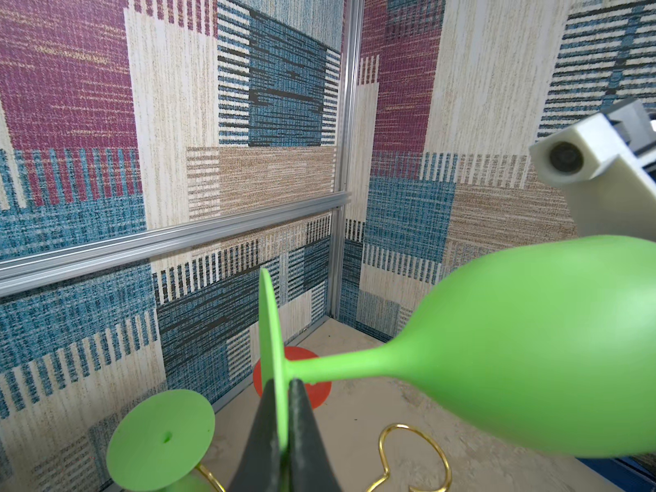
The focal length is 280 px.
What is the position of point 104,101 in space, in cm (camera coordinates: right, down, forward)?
(-28.6, -17.3, 30.7)

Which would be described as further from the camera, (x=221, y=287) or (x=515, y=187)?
(x=515, y=187)

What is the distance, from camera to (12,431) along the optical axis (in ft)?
1.008

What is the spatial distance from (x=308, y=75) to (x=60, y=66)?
18.80 inches

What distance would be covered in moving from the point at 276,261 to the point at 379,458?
42.7 cm

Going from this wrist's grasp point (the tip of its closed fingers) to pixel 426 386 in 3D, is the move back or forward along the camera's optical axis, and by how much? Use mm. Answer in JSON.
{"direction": "forward", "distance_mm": 23}

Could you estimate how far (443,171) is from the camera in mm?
700

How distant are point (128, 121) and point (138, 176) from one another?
0.070m

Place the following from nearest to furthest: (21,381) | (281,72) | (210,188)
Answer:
(21,381)
(210,188)
(281,72)

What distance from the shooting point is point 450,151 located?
681 mm

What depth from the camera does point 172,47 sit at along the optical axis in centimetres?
35.9

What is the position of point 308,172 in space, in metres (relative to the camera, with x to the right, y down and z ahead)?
(-0.059, -0.180, 0.712)

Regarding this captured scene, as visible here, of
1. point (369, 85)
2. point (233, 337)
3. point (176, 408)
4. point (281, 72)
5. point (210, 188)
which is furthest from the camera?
point (369, 85)

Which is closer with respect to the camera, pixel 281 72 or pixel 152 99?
pixel 152 99

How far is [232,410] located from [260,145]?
526mm

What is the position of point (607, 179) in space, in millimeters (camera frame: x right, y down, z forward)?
(164, -38, 193)

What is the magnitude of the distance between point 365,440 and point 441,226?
1.573ft

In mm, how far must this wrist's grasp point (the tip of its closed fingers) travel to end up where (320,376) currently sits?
18

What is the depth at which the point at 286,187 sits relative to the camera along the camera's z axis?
65.5 cm

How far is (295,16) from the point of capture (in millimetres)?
549

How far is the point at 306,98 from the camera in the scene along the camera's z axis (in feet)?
2.094

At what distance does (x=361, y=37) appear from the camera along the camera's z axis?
721 millimetres

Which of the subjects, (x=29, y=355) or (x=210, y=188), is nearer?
(x=29, y=355)

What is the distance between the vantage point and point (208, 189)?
47.3 cm

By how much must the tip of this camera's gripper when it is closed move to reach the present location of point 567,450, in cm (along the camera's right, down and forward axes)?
(9.5, 1.6, 1.5)

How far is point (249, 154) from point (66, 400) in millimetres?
480

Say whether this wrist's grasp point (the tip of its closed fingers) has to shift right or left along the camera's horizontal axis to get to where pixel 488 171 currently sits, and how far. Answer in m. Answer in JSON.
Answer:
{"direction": "right", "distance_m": 0.354}
